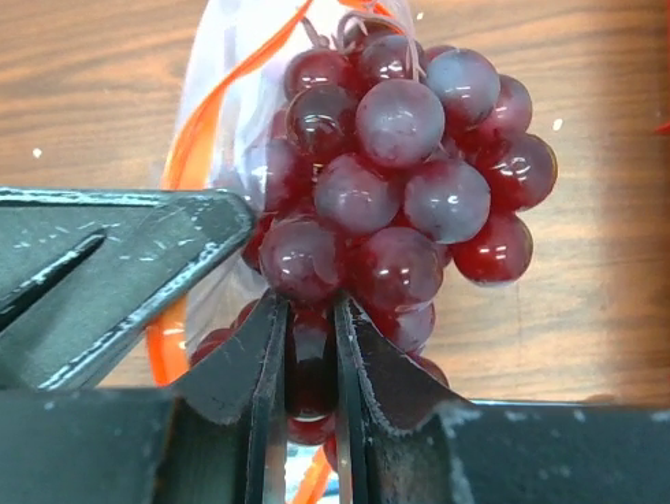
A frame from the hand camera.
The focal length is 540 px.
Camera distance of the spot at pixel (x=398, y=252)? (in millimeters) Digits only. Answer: 131
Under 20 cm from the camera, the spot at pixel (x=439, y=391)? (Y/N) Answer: Y
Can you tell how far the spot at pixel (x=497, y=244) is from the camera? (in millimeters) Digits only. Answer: 142
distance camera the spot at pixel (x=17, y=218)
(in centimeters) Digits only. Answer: 13.1
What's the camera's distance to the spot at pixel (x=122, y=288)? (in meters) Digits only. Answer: 0.132
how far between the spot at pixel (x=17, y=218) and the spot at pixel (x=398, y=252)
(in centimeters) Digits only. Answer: 9.5
